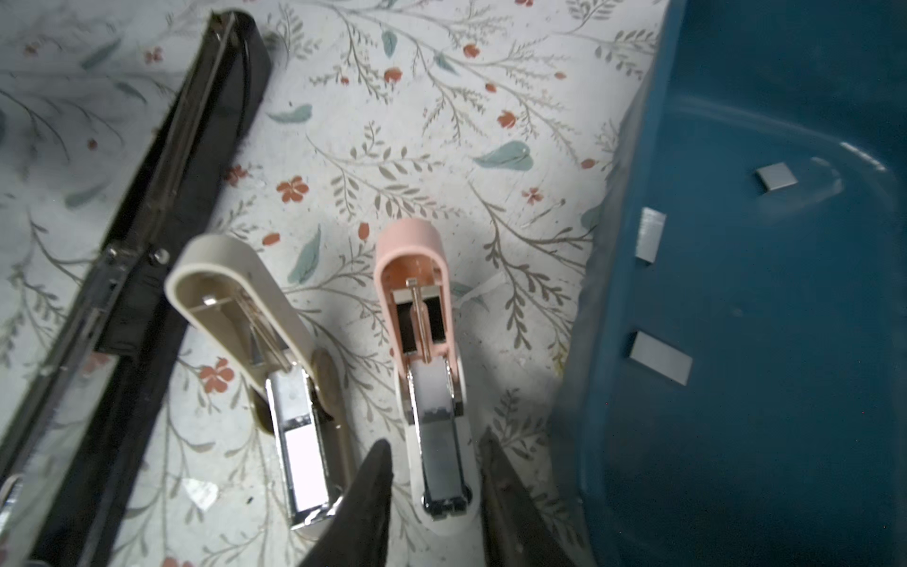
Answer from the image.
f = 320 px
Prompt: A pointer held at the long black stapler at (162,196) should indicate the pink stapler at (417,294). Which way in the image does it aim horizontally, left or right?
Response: right

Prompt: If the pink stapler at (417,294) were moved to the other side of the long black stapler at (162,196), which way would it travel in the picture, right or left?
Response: left

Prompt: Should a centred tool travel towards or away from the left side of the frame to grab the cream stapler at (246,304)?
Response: towards

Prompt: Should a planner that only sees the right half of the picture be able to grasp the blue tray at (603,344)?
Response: yes

